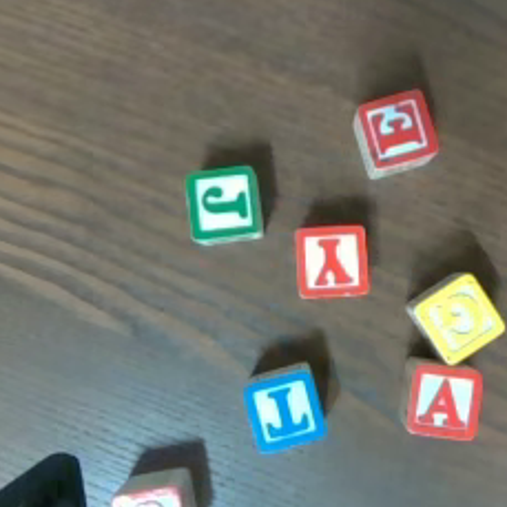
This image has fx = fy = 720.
i wonder if the blue-lettered cube seen at [284, 397] is wider than 5 cm
Yes or no?
No
How far should the jaws open to grab the yellow cube seen at [454, 317]? Roughly is fine. Tell me briefly.
The real-world width of the yellow cube seen at [454, 317] is close to 3 cm.
